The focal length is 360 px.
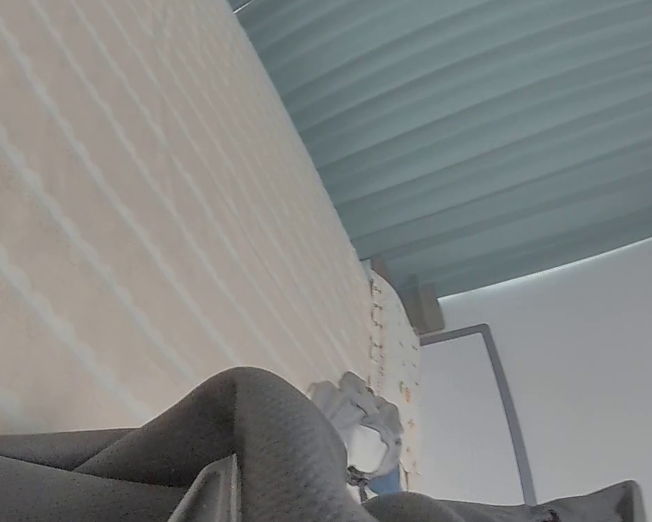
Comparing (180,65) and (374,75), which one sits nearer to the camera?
(180,65)

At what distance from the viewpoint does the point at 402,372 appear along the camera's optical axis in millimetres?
1167

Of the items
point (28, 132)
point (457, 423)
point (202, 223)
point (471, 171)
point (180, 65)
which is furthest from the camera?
point (471, 171)

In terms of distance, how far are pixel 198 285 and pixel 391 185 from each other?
139.7 cm

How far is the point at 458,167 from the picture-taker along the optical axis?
162.6 centimetres

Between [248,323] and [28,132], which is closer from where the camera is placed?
[28,132]

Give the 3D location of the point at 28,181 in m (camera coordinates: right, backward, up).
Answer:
(-0.256, -0.243, 0.076)

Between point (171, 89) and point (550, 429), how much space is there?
4.978 ft

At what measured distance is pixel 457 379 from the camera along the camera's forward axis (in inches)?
58.39

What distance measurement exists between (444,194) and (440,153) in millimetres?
200

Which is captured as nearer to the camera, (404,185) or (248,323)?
(248,323)

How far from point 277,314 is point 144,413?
36.0 centimetres

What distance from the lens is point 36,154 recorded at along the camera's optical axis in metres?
0.256

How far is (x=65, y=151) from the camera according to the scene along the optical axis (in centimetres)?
29.1

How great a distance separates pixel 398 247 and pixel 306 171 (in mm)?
859

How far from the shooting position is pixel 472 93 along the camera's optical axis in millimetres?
1446

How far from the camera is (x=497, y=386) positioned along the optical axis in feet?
4.521

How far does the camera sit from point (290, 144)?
1112mm

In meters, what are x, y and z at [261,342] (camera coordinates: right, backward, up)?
(-0.100, -0.559, -0.130)

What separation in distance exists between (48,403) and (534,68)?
1839mm

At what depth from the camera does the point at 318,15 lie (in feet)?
4.341

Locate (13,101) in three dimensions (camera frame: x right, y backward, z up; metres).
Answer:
(-0.282, -0.241, 0.159)

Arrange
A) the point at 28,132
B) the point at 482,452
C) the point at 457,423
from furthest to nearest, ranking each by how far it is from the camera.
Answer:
the point at 457,423 > the point at 482,452 > the point at 28,132
